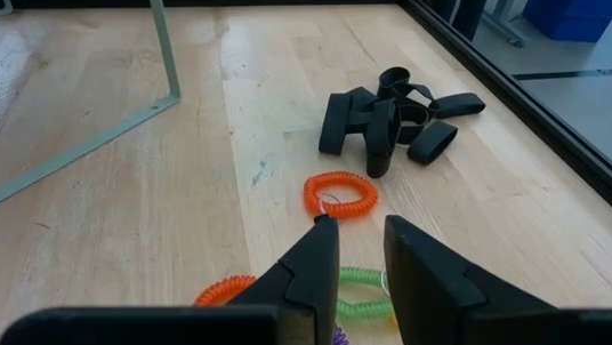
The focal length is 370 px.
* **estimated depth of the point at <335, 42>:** 482 millimeters.
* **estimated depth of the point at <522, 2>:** 2847 millimeters.
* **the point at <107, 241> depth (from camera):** 248 millimeters.
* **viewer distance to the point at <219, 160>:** 309 millimeters.
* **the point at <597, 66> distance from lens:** 2382 millimeters.
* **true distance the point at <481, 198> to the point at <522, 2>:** 3320 millimeters.
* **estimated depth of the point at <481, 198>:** 293 millimeters.
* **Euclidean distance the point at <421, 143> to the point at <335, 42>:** 227 millimeters.
